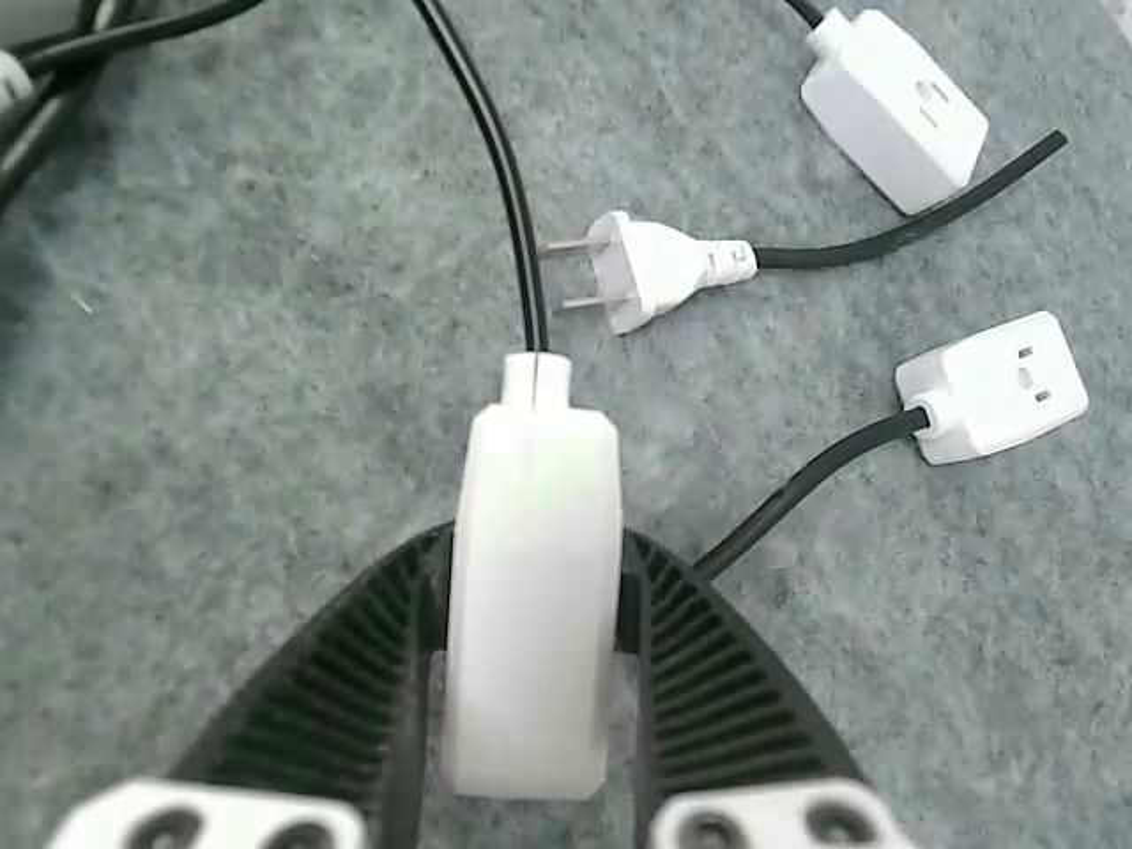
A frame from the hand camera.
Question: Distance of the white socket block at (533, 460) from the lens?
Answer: 12.0 centimeters

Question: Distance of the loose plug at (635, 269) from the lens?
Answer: 16.3 centimeters

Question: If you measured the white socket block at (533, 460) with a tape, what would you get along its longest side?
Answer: 6.5 centimeters

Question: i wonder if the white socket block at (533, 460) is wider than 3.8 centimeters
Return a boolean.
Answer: false

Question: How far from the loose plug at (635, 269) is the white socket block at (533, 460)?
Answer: 6.0 centimeters

